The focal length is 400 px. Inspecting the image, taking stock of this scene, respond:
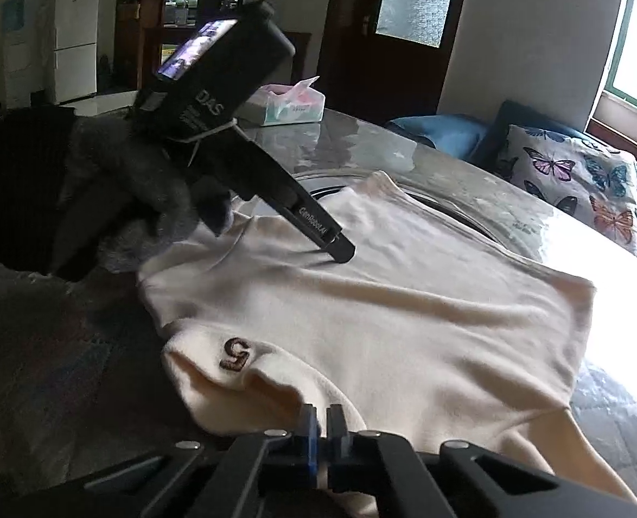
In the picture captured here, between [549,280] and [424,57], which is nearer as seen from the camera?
[549,280]

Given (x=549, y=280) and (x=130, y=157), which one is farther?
(x=549, y=280)

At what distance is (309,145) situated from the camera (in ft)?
1.870

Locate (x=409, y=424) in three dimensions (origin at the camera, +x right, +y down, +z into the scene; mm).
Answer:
(49, 86, 196)

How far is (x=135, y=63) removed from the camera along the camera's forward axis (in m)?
3.905

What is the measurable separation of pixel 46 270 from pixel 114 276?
0.064m

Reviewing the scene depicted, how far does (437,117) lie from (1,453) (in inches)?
68.97

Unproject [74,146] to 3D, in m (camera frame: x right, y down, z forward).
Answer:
(-0.139, -0.070, 0.196)

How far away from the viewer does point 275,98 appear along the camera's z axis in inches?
23.59

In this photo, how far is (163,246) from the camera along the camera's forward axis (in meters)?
0.236

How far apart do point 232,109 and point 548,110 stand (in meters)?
2.035

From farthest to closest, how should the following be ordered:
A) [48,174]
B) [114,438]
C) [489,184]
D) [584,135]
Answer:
[584,135] → [489,184] → [48,174] → [114,438]

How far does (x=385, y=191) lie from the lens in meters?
0.457

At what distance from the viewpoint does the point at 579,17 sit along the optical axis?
1397 millimetres

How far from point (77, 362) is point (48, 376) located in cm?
2.1

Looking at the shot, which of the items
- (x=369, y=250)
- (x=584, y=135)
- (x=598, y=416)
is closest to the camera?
(x=598, y=416)

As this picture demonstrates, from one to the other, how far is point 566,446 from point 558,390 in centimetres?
5.3

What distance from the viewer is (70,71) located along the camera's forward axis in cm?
329.7

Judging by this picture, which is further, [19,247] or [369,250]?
[369,250]

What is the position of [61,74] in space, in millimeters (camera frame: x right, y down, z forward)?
(-2607, -2012, 3224)

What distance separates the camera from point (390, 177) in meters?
0.510

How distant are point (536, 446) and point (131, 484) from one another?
0.211m

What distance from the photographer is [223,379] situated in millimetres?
179
